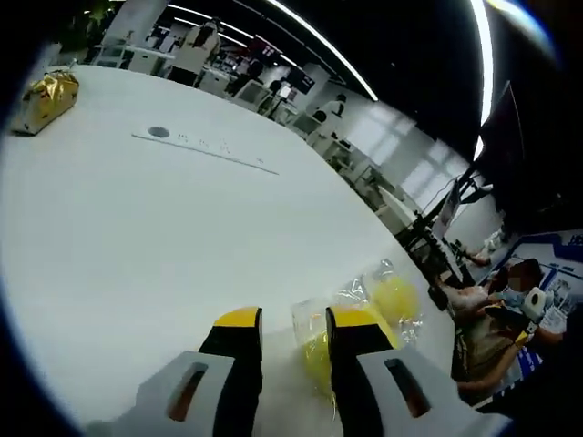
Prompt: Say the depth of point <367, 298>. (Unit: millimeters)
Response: 256

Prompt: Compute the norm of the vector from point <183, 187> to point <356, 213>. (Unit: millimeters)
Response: 461

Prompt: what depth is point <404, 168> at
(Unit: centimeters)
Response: 411.7

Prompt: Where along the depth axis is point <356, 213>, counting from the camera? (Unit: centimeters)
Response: 53.9

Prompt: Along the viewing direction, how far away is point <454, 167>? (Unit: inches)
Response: 130.6

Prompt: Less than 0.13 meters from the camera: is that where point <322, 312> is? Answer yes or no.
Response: No

